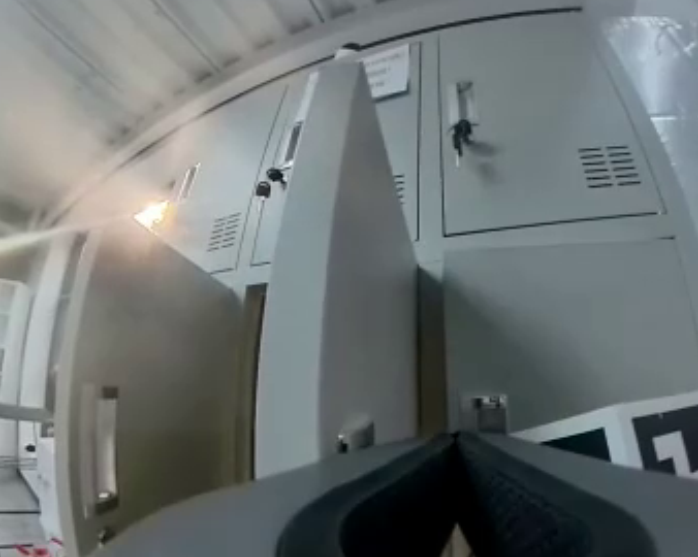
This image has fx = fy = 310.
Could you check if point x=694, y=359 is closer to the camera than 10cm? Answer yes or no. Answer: no
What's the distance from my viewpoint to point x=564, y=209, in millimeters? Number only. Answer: 280
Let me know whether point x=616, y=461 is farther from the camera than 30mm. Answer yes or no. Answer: yes
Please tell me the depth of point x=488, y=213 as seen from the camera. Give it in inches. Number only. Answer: 12.7
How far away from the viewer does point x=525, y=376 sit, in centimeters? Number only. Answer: 25.1
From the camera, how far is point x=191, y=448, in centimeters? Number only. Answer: 34.7
